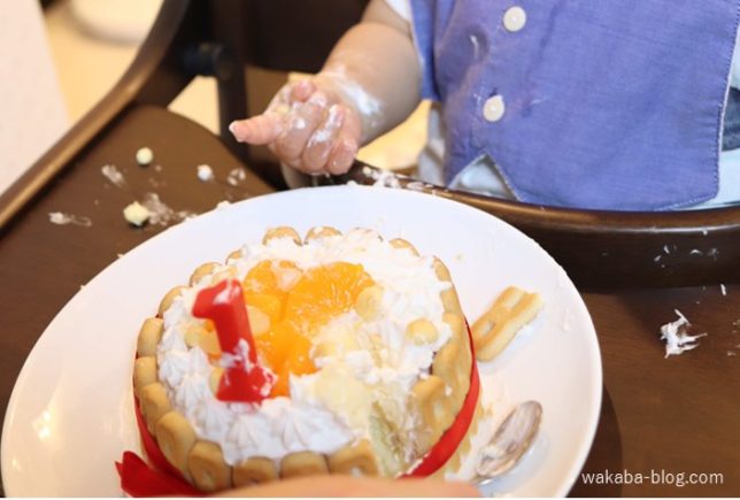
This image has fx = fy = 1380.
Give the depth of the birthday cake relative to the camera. roughly 51.6 cm
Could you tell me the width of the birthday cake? roughly 12.8 cm
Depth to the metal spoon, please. roughly 53.3 cm
